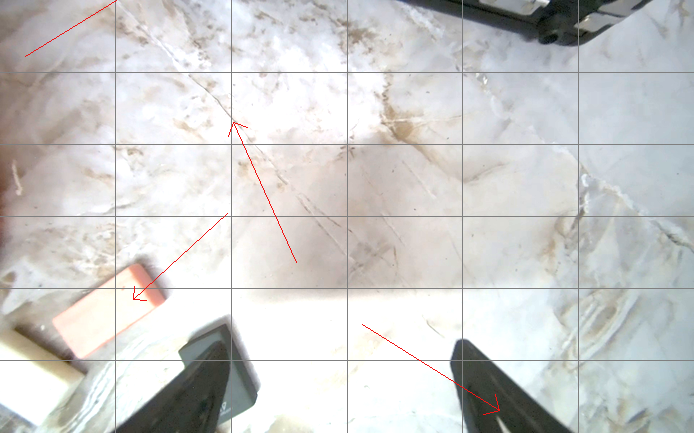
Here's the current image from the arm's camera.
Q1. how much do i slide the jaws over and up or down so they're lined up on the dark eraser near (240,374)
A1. 0.057 m left, 0.045 m down

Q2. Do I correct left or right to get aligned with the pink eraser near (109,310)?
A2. Left

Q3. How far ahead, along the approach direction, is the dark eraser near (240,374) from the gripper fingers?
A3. Around 0.021 m

